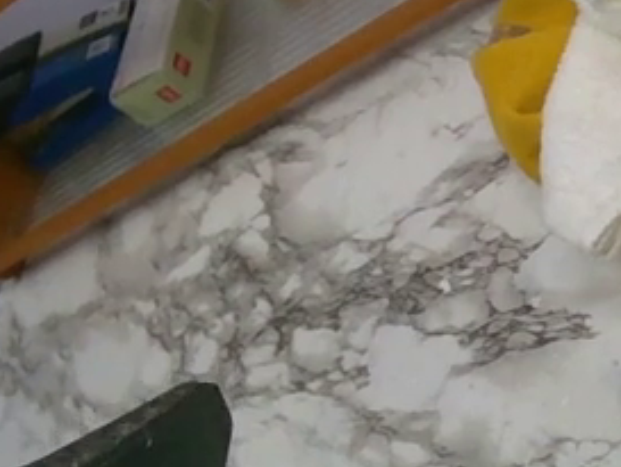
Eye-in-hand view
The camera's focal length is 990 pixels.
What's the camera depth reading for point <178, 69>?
665 mm

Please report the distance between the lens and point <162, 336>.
608 mm

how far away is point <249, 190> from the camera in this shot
611 mm

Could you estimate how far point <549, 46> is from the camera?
399 mm

